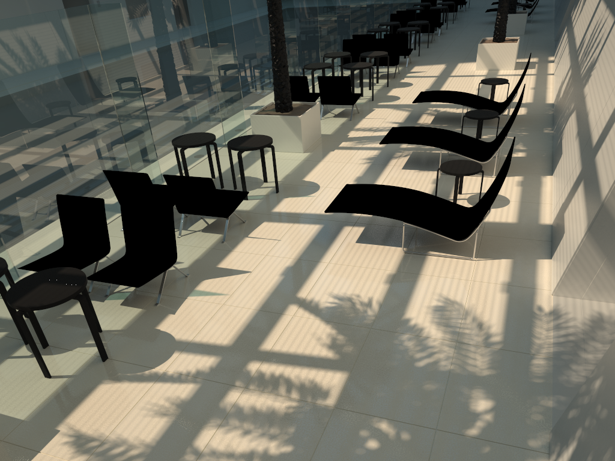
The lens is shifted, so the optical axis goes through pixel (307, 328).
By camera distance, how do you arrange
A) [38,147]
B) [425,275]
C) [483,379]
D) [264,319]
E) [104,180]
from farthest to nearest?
1. [104,180]
2. [38,147]
3. [425,275]
4. [264,319]
5. [483,379]

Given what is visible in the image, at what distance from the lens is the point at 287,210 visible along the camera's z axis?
7.54m

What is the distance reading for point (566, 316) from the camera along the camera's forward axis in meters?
5.07

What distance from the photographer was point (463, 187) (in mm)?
7803

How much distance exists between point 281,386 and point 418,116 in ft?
28.2

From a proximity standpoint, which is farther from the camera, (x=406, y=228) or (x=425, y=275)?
(x=406, y=228)

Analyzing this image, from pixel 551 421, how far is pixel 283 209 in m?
4.88

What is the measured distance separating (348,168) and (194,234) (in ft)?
10.2

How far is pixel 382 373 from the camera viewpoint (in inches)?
181

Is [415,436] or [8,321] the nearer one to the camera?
[415,436]

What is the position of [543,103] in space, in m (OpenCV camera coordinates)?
(5.05, -4.80, 11.19)

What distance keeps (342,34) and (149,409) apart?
1466cm

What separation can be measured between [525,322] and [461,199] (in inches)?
118

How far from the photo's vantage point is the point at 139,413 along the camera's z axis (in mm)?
4383

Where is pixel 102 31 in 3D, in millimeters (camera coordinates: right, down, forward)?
(-2654, -3837, 6776)

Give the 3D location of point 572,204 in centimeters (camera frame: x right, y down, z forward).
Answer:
(297, -138, 587)

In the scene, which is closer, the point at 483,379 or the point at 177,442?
the point at 177,442

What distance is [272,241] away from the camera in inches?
268

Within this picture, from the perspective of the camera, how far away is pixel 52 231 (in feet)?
21.9

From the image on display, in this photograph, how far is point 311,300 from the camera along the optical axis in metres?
5.61

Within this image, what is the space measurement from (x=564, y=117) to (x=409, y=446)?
7486 millimetres

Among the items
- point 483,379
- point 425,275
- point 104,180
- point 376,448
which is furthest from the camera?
point 104,180

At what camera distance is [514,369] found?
4510 millimetres
